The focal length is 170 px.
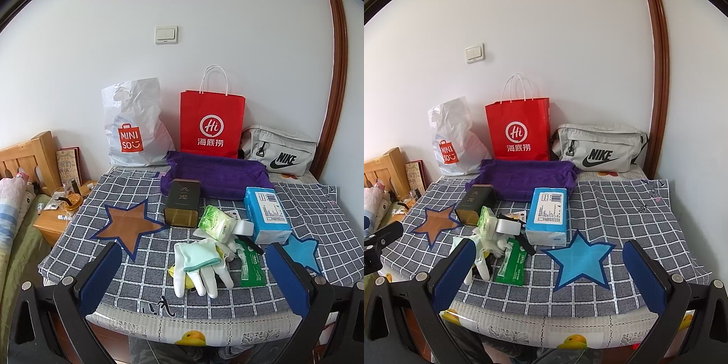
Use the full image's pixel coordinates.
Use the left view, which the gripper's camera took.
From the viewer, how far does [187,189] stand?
1.434 ft

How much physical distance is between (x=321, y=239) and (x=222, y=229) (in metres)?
0.327

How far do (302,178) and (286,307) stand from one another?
23.09 inches

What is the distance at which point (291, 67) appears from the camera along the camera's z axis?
20.25 inches

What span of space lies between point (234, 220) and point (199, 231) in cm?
8.3

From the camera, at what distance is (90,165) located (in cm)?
85.8

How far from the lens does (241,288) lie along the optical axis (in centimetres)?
27.5

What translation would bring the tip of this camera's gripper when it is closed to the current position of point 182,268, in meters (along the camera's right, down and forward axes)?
(-0.010, 0.112, 0.156)

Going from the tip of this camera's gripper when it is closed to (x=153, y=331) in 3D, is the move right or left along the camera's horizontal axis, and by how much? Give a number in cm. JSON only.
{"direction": "left", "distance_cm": 6.5}

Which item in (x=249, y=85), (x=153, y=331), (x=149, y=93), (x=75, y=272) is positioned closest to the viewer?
(x=153, y=331)

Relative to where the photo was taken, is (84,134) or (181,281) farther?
(84,134)

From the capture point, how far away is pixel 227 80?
59.7cm

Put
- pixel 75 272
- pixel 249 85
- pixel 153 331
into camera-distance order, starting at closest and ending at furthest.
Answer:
pixel 153 331 → pixel 75 272 → pixel 249 85

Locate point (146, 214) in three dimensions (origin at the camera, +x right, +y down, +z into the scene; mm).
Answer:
(-93, 84, 440)

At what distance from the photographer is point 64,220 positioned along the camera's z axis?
62.0 centimetres

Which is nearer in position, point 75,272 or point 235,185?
point 75,272

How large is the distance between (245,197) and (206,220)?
16.4 cm

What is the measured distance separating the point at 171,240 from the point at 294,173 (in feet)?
1.938

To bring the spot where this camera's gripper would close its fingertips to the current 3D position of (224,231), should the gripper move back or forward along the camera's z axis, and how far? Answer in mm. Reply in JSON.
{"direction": "forward", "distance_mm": 187}

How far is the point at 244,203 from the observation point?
0.471 metres

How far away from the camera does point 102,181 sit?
0.557m

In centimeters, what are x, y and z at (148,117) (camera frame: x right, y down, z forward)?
(-10.8, -20.7, 51.8)

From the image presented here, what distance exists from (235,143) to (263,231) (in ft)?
1.259

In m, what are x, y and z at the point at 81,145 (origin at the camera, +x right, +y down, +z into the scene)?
(-0.535, -0.203, 0.791)

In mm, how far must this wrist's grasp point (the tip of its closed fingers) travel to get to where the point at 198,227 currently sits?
294

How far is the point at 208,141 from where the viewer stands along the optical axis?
629 millimetres
